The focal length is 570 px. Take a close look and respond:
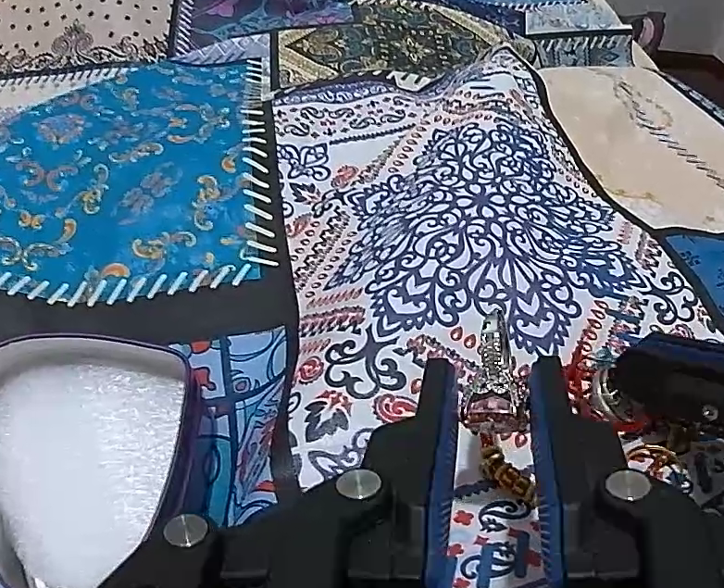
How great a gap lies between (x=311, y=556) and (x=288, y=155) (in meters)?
0.258

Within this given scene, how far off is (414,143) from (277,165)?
74 millimetres

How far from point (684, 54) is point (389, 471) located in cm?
233.8

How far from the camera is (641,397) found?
0.492 ft

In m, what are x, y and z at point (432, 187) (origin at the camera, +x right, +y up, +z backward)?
(0.029, 0.045, -0.236)

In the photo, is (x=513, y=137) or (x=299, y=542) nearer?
(x=299, y=542)

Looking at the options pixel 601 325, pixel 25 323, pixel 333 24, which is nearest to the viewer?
pixel 601 325

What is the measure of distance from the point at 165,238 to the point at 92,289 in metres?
0.044

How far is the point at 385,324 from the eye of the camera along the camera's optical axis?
0.188 m

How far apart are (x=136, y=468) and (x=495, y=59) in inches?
11.50

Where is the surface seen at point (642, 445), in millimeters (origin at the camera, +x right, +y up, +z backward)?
(84, -49, -156)

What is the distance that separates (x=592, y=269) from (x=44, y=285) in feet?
0.786

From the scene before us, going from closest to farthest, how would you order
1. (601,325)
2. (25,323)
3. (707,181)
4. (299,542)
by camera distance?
(299,542)
(601,325)
(25,323)
(707,181)

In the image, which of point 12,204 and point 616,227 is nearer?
point 616,227

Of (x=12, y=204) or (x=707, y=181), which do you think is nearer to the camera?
(x=12, y=204)

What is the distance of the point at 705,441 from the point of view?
152 millimetres

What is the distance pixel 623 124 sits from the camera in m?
0.331

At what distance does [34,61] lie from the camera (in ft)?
1.531

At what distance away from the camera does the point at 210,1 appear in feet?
1.819

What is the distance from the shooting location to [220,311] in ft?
0.786

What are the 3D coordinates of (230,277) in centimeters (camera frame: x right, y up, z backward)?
(-6.0, 0.7, -25.4)

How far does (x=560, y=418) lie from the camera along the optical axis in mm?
95

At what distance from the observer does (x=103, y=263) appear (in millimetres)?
252
